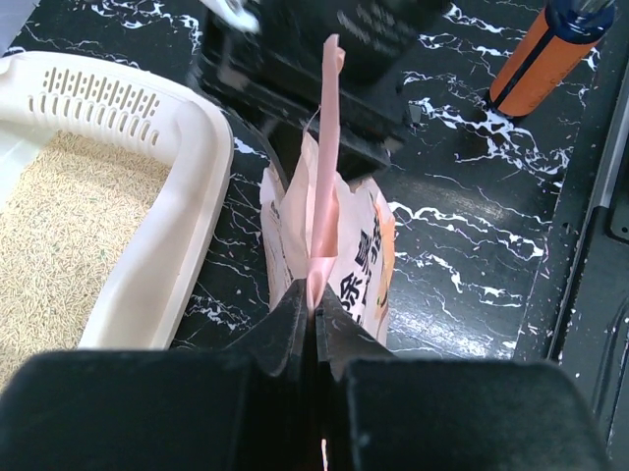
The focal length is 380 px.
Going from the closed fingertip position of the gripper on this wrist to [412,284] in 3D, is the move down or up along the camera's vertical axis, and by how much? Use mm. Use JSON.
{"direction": "down", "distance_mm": 29}

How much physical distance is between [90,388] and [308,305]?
82 millimetres

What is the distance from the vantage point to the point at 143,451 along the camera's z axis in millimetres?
29

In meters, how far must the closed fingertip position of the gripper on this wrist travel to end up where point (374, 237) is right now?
0.049

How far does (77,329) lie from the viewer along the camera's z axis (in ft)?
1.267

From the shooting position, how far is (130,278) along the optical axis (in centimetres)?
27.8

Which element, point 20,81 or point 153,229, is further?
point 20,81

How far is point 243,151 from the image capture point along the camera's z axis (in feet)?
1.474

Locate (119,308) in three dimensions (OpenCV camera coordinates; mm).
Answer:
(-142, 50, 274)

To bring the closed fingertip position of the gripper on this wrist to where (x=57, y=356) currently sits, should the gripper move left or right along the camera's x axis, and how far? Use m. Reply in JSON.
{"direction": "left", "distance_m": 0.021}

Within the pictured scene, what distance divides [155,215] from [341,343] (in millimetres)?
261

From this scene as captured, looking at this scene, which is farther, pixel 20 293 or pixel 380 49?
pixel 20 293

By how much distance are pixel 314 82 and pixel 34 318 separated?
1.294 feet

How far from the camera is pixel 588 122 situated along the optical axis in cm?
45.3

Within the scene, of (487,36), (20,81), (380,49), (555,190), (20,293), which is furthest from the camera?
(487,36)

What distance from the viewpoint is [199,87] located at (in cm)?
14.8

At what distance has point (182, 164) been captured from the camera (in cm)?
32.9

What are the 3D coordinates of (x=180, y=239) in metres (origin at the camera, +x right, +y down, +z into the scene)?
(-0.114, 0.001, 0.323)

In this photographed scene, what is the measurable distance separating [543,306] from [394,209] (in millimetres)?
190

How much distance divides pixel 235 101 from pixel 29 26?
1.745 feet

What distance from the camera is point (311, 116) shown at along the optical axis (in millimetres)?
162

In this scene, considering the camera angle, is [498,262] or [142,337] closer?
[142,337]

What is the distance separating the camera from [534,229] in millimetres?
421

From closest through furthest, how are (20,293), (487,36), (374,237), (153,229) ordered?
(374,237) → (153,229) → (20,293) → (487,36)

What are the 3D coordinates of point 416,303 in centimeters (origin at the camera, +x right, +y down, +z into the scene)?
(10.6, 6.9, 40.6)

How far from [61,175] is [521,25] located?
0.587 metres

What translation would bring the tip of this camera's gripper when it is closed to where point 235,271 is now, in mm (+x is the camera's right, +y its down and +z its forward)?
(-86, 16, 269)
